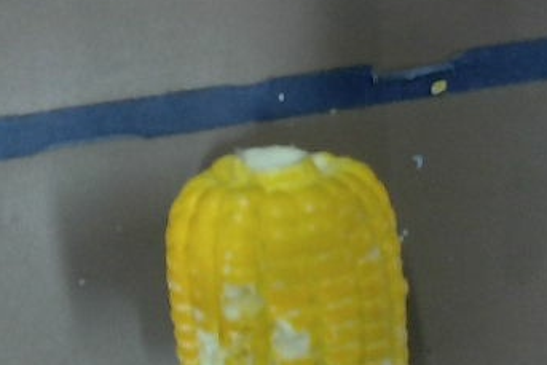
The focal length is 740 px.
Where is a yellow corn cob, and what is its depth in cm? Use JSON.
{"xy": [287, 286], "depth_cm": 13.5}
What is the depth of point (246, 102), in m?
0.177
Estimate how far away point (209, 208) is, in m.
0.144
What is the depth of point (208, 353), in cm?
14.1
